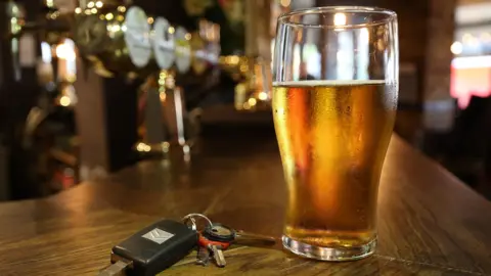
[request] How long is the glass rim in actual size?
[A] 0.8 cm [B] 7.4 cm [C] 1.7 cm [D] 3.6 cm
[reply] [B]
[request] Actual length of the pint glass, please.
[A] 29.7 cm [B] 16.0 cm
[reply] [B]
[request] How far off is the pint glass from whoever took this picture?
[A] 75.2 cm [B] 117.2 cm [C] 31.0 cm [D] 48.3 cm
[reply] [D]
